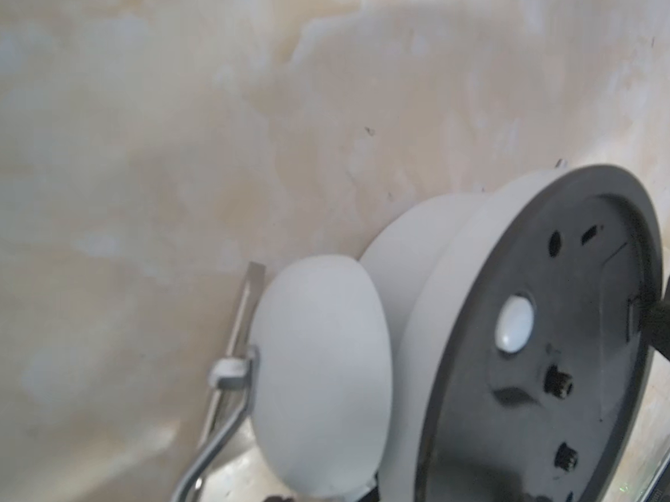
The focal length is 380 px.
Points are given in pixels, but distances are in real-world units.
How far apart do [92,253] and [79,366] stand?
2.1 cm

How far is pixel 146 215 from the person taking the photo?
0.09 metres

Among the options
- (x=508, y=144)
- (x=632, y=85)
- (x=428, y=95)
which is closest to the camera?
(x=428, y=95)

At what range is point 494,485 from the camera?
0.07m

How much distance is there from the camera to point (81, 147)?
0.256 ft

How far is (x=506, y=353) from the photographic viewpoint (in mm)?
68

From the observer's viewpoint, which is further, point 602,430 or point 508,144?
point 508,144

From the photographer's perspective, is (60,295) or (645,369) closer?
(60,295)

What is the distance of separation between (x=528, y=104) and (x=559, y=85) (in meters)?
0.02

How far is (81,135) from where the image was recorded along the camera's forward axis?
0.256 feet

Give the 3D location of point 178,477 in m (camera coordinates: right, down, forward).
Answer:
(-0.037, 0.051, 0.095)

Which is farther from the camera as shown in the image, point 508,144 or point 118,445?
point 508,144

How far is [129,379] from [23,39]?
0.195ft

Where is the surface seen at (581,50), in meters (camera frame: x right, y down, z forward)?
(0.103, -0.078, 0.153)

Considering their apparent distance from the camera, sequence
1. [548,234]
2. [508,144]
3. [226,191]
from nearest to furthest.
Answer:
1. [548,234]
2. [226,191]
3. [508,144]

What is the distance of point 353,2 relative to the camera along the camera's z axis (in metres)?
0.10

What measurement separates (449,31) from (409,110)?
2.6 cm

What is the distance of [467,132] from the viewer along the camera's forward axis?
12.7 cm

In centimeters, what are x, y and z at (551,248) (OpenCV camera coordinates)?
(4.5, 0.0, 7.4)

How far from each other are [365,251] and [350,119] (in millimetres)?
34

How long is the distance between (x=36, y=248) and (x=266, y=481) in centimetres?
7.5

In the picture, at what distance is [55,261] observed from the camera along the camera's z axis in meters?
0.08

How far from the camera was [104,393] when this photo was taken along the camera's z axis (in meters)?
0.09
